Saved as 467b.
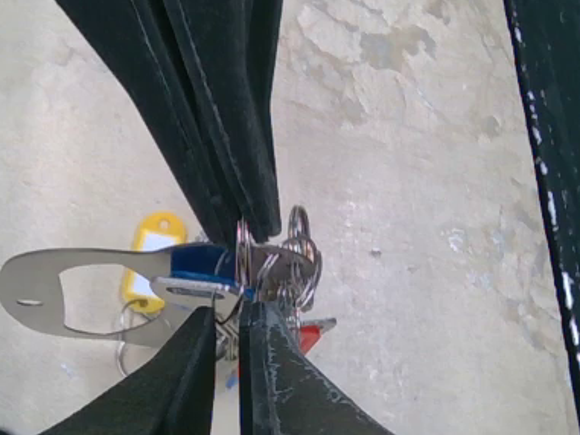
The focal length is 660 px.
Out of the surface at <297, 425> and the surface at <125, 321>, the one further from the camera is the surface at <125, 321>.
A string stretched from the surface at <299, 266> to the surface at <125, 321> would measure 15 cm.
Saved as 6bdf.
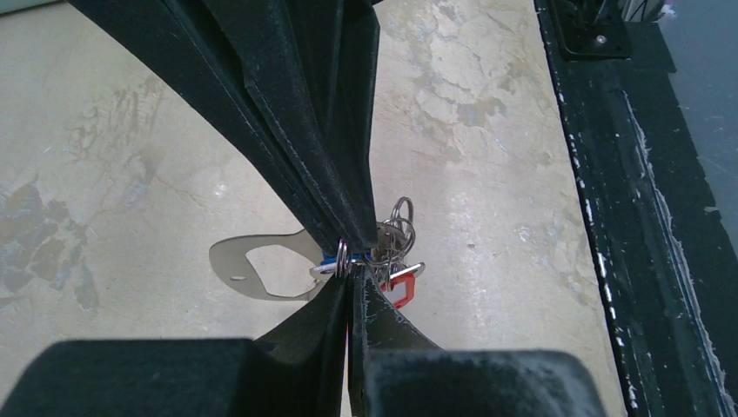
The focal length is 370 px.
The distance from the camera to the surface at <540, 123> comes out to 34 cm.
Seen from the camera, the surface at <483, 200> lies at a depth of 30 cm.
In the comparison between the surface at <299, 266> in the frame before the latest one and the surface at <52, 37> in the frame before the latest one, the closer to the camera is the surface at <299, 266> in the frame before the latest one.
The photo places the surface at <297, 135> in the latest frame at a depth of 9 cm.
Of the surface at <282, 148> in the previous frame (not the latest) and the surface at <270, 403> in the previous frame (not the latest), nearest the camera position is the surface at <270, 403> in the previous frame (not the latest).
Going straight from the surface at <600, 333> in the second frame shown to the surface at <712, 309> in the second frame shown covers 9 cm.
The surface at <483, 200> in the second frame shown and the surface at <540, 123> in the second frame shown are 10 cm apart.
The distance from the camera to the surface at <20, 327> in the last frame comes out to 24 cm.
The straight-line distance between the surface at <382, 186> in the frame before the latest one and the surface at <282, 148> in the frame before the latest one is 6 cm.
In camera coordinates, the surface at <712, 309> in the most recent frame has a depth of 28 cm.
